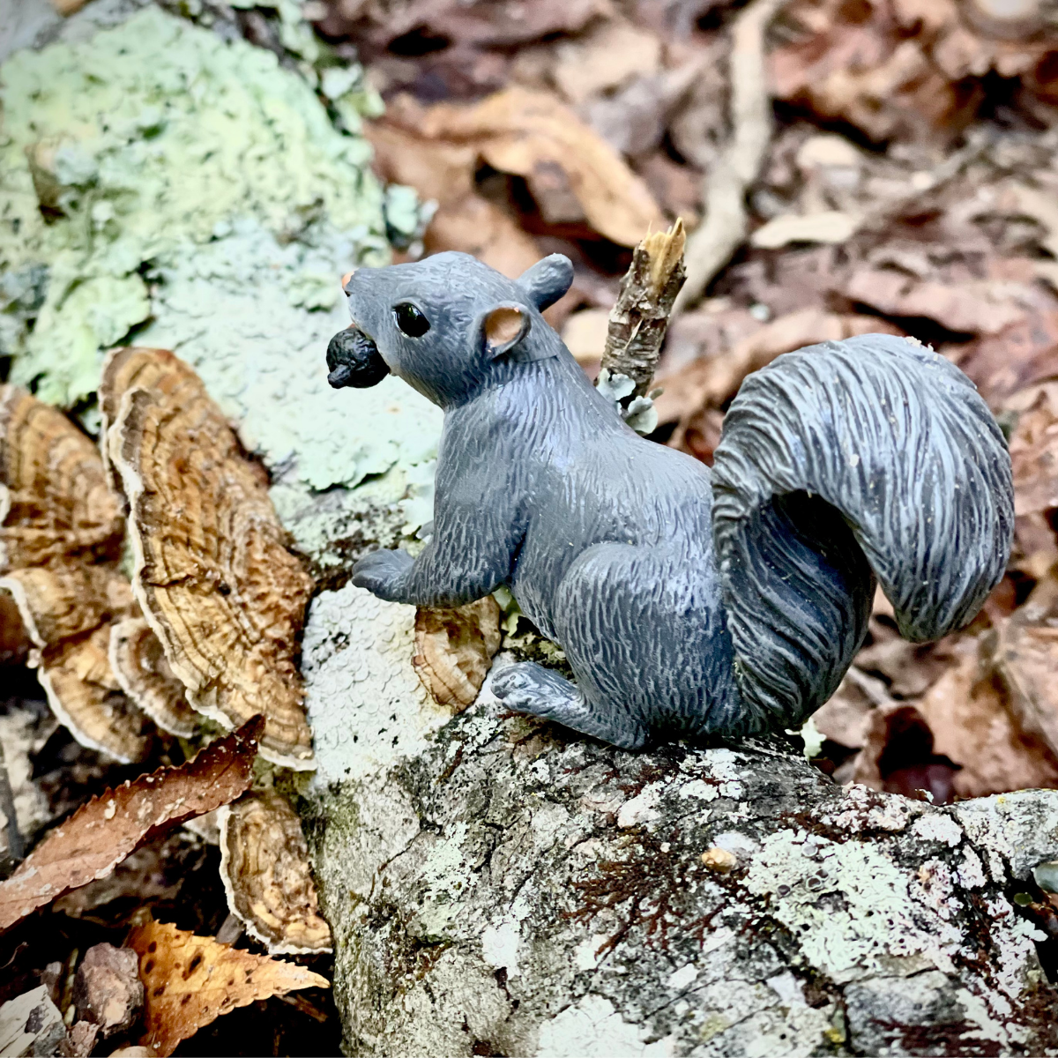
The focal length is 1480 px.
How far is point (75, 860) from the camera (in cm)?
19.3
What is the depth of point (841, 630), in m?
0.171
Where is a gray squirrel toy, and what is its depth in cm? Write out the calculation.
Location: (666, 523)
Opposite edges: (332, 385), (994, 586)
Size in the image = √((994 - 332)² + (586 - 385)²) = 692 px
True size ≈ 8.2 cm
Distance = focal length × true size / size in the image = 1480 × 8.2 / 692 = 17.5 cm
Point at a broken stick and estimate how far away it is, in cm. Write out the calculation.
Location: (644, 308)
Opposite edges: (629, 395), (678, 219)
Size in the image = √((678 - 629)² + (395 - 219)²) = 183 px
True size ≈ 2.7 cm
Distance = focal length × true size / size in the image = 1480 × 2.7 / 183 = 21.8 cm
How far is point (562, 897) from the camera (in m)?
0.168
